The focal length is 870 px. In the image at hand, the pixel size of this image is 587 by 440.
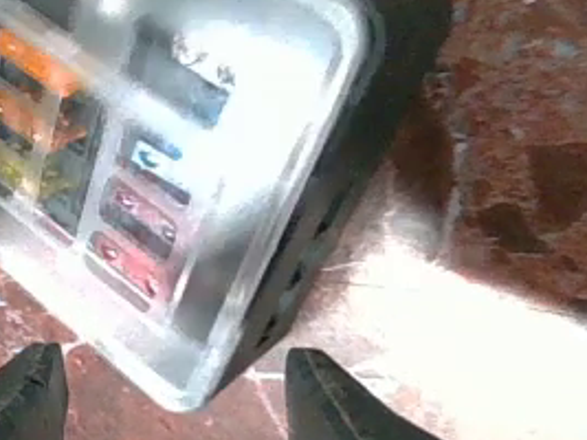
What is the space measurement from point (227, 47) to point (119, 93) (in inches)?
0.97

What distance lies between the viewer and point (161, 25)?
0.458 ft

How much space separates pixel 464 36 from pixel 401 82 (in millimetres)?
17

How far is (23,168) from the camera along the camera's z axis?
166mm

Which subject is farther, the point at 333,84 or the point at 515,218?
the point at 515,218

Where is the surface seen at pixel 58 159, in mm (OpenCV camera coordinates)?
(-45, -12, 161)

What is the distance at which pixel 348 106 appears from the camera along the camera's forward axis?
130mm

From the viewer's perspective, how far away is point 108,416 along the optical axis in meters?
0.228

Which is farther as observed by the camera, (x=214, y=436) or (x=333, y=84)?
(x=214, y=436)

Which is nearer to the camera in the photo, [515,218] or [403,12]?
[403,12]

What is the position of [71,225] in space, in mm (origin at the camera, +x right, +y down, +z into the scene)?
(-43, 1, 164)

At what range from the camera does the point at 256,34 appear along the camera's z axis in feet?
0.431

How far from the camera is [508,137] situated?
156 millimetres

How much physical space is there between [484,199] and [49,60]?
8.3 centimetres

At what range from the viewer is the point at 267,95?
0.134 metres

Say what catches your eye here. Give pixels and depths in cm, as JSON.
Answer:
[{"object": "fuse box", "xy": [339, 139], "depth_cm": 13.5}]

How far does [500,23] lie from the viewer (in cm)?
15.1

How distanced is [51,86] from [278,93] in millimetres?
48
